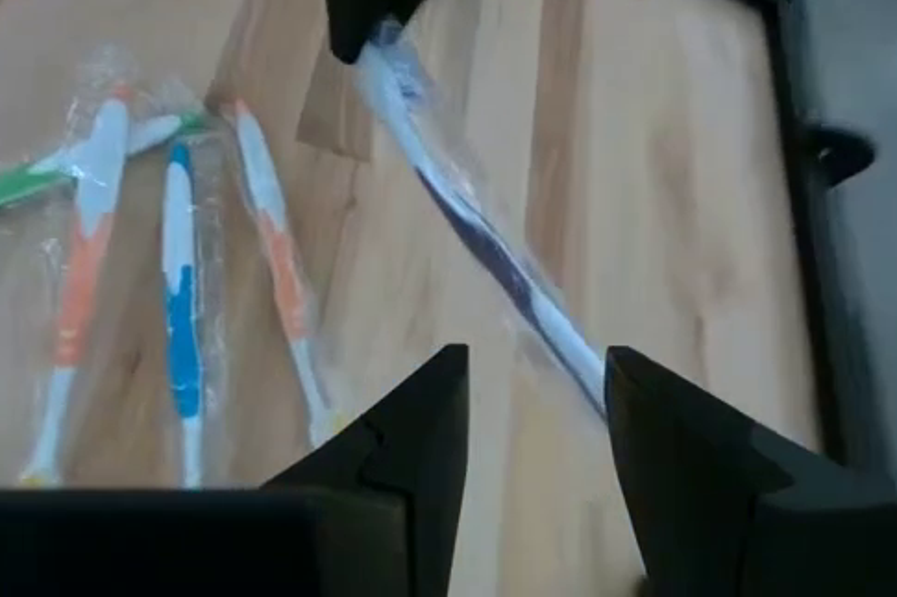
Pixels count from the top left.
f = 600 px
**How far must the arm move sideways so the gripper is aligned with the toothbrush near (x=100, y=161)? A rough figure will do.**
left: 17 centimeters

